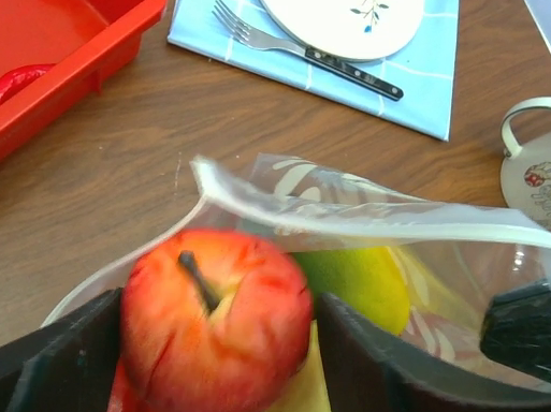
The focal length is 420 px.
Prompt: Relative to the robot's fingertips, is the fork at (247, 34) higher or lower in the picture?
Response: higher

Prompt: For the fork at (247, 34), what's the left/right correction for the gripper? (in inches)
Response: right by 0.6 in

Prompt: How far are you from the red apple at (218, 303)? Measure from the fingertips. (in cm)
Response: 2.7 cm

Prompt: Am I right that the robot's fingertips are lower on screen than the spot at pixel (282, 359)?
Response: no

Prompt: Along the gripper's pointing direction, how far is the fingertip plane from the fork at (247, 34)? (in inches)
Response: 13.0 in

